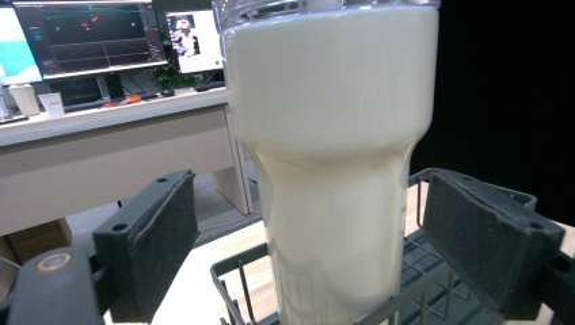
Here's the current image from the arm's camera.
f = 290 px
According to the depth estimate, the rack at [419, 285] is 6.3 inches from the camera.
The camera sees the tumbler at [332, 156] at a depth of 4.4 inches.
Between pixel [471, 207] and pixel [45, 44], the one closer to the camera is pixel [471, 207].
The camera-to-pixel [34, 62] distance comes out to 55.9 inches.
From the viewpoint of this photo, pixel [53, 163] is 47.5 inches away.
